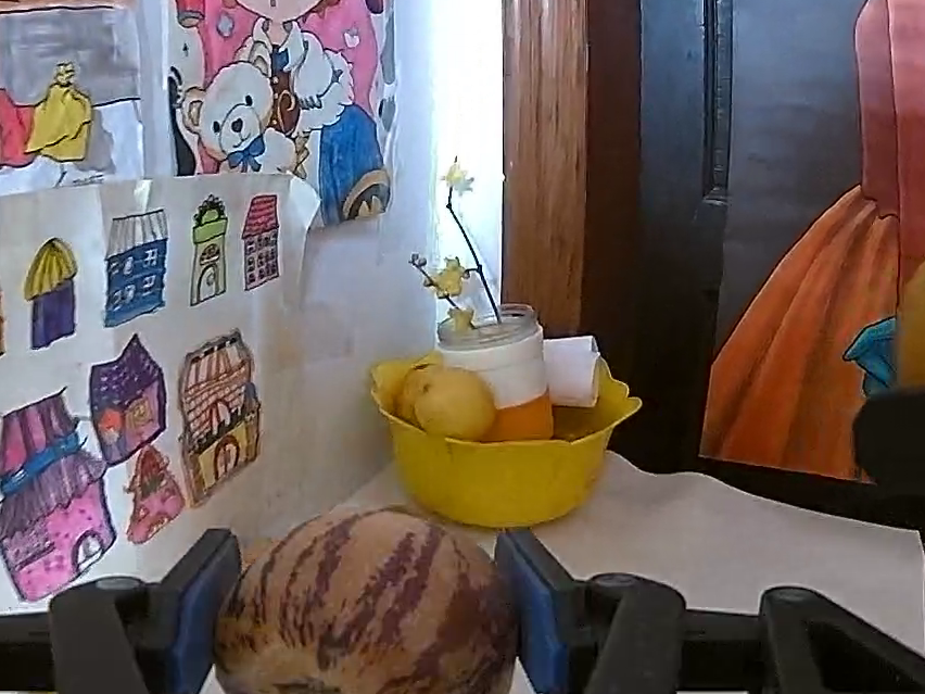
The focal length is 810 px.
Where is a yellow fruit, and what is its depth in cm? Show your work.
Position in the image: (457, 405)
Edge pixels: (417, 398), (495, 409)
Size in pixels = √((495 − 417)² + (409 − 398)²) = 79 px
True size ≈ 5.7 cm
Depth = focal length × true size / size in pixels = 810 × 5.7 / 79 = 58.4 cm
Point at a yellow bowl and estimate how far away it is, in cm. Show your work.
Position in the image: (476, 483)
Edge pixels: (392, 444), (607, 446)
Size in pixels = √((607 − 392)² + (446 − 444)²) = 215 px
True size ≈ 16.6 cm
Depth = focal length × true size / size in pixels = 810 × 16.6 / 215 = 62.5 cm
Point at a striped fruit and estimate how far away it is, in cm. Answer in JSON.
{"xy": [367, 641], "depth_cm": 11.0}
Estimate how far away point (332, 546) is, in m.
0.121
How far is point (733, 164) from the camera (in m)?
0.802
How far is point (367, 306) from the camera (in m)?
0.670
